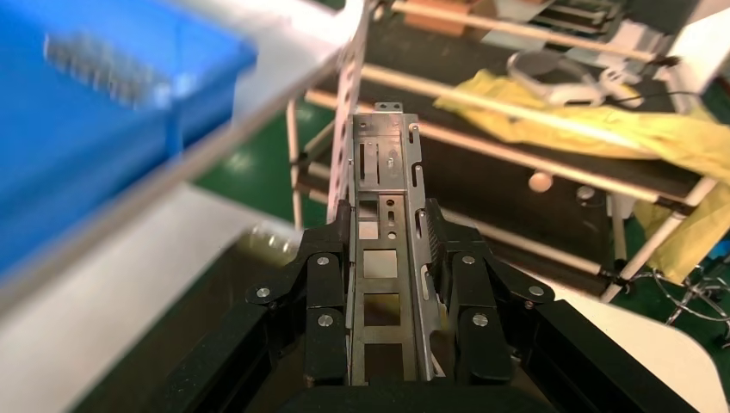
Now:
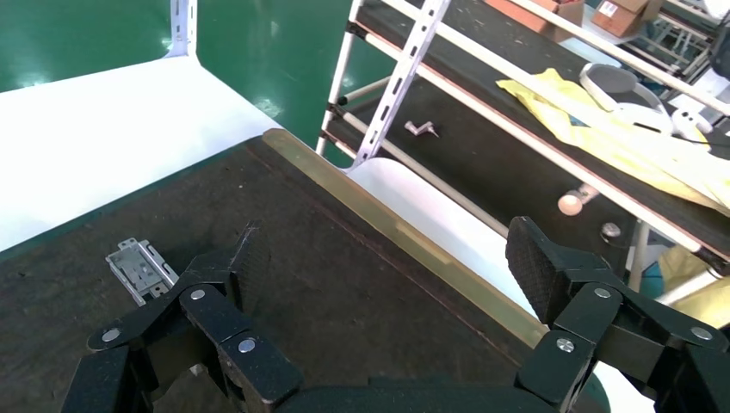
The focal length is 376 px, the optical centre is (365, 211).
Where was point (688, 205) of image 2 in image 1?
[635, 163]
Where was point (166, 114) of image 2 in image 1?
[148, 243]
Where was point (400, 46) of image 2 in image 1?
[335, 95]
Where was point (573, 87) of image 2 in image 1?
[503, 84]
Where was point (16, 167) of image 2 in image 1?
[33, 343]
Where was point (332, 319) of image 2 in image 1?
hidden
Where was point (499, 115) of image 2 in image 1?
[445, 132]
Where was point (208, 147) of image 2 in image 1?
[193, 260]
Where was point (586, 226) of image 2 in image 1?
[562, 196]
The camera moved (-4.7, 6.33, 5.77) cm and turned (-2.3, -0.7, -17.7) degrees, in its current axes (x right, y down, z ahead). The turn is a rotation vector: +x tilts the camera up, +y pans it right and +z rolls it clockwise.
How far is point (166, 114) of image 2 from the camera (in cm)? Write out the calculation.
In image 1: (148, 243)
Lens distortion: small
Without the rotation = (148, 243) rotated by (2.3, 0.7, 17.7) degrees = (157, 162)
Disparity in y = 162 - 114 = 48 px
Pixels from centre = 162 - 211 = -49 px
Depth = (focal length * move down - pixels from centre * move ahead) / disparity = (376 * 6.33 - (-49) * 5.77) / 48 = (2380.08 - (-282.73)) / 48 = 2662.81 / 48 = 55.5 cm
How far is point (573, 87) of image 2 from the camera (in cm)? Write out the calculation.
In image 1: (503, 84)
Lens distortion: small
Without the rotation = (503, 84) rotated by (2.3, 0.7, 17.7) degrees = (545, 116)
Disparity in y = 116 - 87 = 29 px
Pixels from centre = 116 - 211 = -95 px
Depth = (focal length * move down - pixels from centre * move ahead) / disparity = (376 * 6.33 - (-95) * 5.77) / 29 = (2380.08 - (-548.15)) / 29 = 2928.23 / 29 = 101.0 cm
